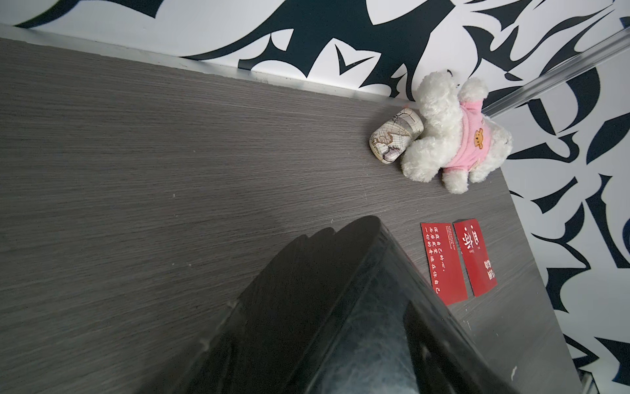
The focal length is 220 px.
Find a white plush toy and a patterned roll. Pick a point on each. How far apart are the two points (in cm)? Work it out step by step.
White plush toy: at (462, 144), depth ≈ 44.5 cm
Patterned roll: at (394, 136), depth ≈ 41.2 cm
Offset in the image plane ≈ 14.8 cm
Depth offset = 44.5 - 41.2 = 3.3 cm
Total distance = sqrt(offset in the image plane^2 + depth offset^2) = sqrt(14.8^2 + 3.3^2) = 15.2 cm
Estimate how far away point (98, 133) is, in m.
0.23
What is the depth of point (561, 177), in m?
0.62
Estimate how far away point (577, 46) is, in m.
0.54
